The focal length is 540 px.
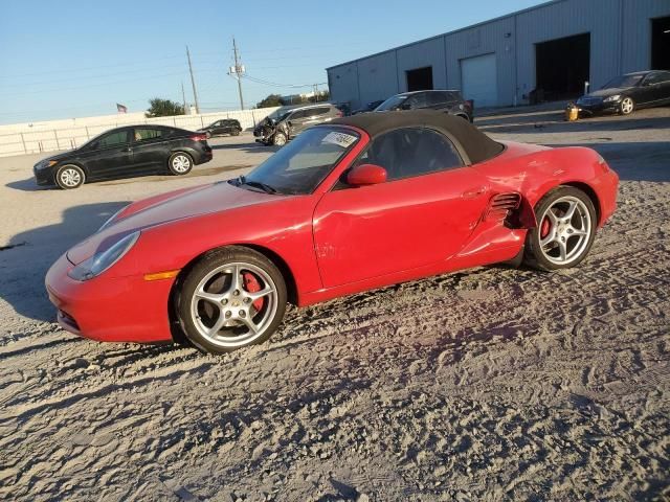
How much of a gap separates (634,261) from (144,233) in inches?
150

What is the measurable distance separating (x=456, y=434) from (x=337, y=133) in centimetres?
245

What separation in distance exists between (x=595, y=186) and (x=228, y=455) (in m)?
3.55

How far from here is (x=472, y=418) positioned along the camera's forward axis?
2584 mm

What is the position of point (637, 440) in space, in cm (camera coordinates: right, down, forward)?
(130, 82, 234)

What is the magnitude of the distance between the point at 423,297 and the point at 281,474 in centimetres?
211

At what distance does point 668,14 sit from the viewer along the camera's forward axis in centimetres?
2709

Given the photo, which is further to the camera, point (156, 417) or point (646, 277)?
point (646, 277)

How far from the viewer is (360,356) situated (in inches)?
130

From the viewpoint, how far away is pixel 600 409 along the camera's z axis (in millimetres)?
2578

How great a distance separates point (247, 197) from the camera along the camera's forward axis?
381 cm

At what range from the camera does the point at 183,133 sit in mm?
14656

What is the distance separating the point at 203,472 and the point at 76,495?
1.69 feet

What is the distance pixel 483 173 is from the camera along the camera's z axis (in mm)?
3982

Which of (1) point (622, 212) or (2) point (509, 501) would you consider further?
(1) point (622, 212)

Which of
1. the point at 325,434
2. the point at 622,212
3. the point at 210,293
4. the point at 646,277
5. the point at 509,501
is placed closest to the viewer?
the point at 509,501

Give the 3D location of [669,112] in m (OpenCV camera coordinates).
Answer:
(11.67, -4.84, 19.02)

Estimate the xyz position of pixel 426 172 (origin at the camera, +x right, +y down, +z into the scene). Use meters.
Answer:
(0.66, -0.57, 3.90)

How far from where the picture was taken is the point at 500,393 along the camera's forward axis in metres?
2.78

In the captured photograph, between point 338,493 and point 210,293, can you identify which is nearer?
point 338,493

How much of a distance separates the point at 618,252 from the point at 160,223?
3811 millimetres

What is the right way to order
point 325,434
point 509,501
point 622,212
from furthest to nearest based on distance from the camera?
1. point 622,212
2. point 325,434
3. point 509,501

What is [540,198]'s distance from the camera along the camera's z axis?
419cm
